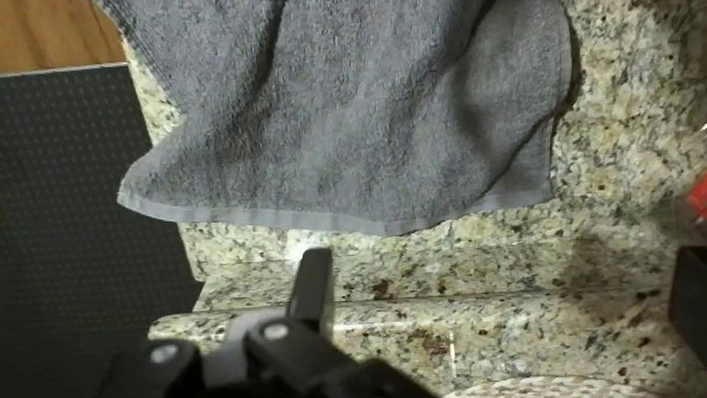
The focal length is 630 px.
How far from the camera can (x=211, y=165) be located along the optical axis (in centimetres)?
55.7

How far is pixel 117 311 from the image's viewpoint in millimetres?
1839

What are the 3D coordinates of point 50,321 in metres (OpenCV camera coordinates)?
(-0.880, 0.358, 1.880)

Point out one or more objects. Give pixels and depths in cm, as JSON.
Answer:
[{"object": "counter", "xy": [625, 98], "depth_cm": 52.0}, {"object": "towel", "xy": [353, 91], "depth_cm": 52.7}]

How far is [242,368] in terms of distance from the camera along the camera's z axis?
11.2 cm

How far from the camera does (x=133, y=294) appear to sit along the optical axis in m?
1.80

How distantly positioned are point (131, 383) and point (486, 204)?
0.50 meters

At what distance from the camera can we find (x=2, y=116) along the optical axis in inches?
62.23

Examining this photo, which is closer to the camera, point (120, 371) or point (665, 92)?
point (120, 371)

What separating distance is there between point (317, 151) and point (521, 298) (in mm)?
219

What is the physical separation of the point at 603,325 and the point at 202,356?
0.45m

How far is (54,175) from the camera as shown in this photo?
64.84 inches

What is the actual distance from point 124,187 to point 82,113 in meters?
1.08

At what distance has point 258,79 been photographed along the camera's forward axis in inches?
21.11

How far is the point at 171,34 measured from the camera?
1.736 ft

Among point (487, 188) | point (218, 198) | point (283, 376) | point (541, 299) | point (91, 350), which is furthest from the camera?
point (91, 350)

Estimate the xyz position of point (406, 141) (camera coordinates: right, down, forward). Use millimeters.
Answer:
(44, -47, 515)

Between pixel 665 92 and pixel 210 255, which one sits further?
pixel 210 255
